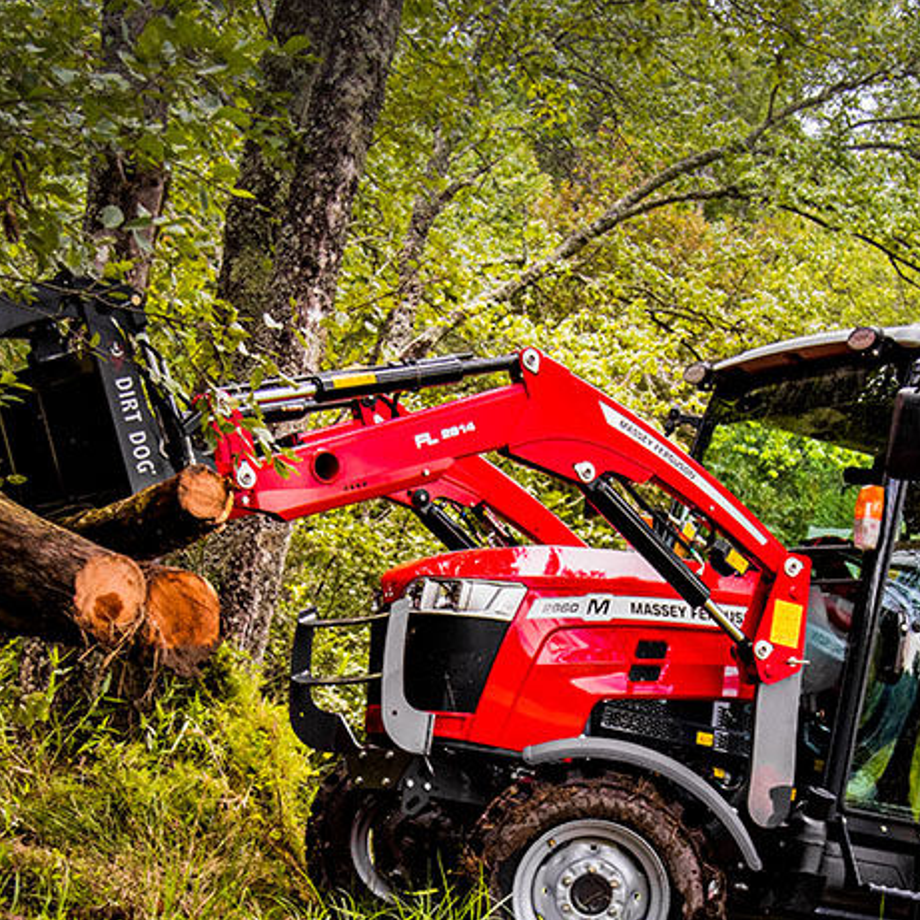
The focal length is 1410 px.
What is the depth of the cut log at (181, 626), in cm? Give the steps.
Opposite edges: (181, 568), (181, 675)
True size ~ 31.0 cm
Apparent size = 675 - 568 = 107 px
Depth = focal length * true size / apparent size = 1410 * 31.0 / 107 = 408.5 cm
